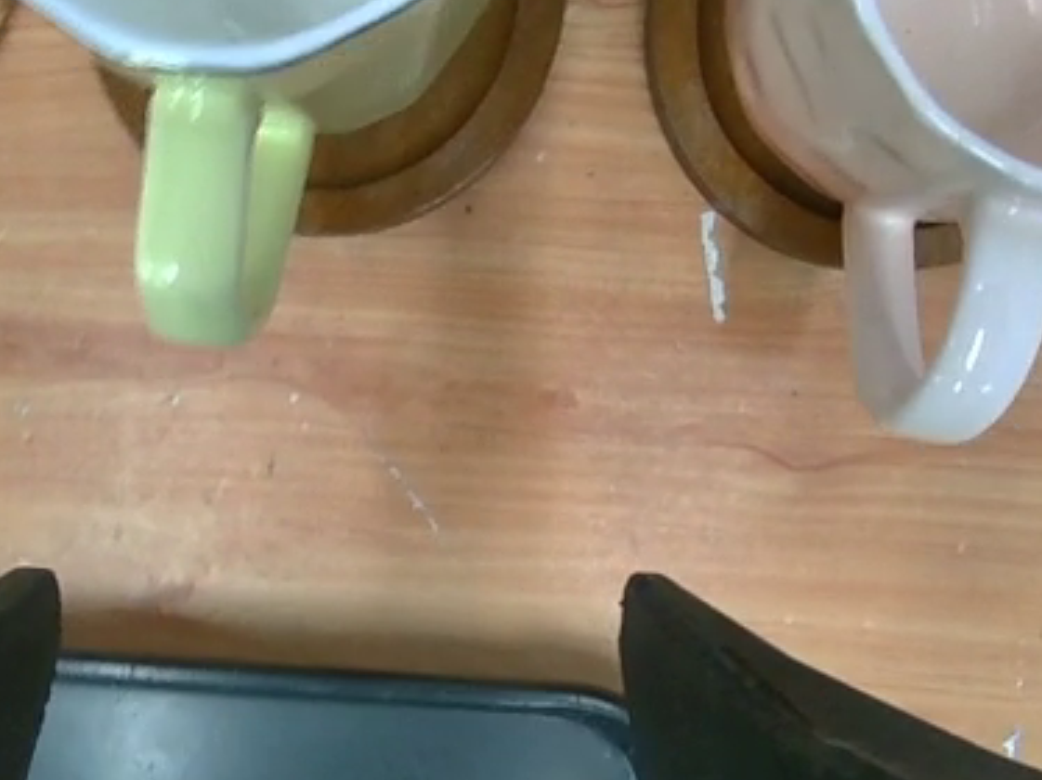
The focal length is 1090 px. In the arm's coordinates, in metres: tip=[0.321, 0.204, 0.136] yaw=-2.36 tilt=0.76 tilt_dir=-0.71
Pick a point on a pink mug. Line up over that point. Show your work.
Pink mug: pixel (1007, 20)
Going straight down, the gripper lands at: (392, 487)
Gap right in the picture ~ 0.132 m
Gap up in the picture ~ 0.104 m
Picture right, in the arm's axes = (cos(yaw), sin(yaw)) = (cos(-2.36), sin(-2.36)) = (-0.710, -0.704)
Picture up, in the arm's axes = (-sin(yaw), cos(yaw)) = (0.704, -0.710)
Move = gap right * picture right + gap up * picture up = 0.132 * (-0.710, -0.704) + 0.104 * (0.704, -0.710) = (-0.021, -0.167) m
Target = tip + move = (0.321, 0.204) + (-0.021, -0.167) = (0.300, 0.037) m
Distance to move = sqrt((-0.021)**2 + (-0.167)**2) = 0.168 m
Lined up before the move (within 0.02 m)? 0.168 >= 0.02, so no
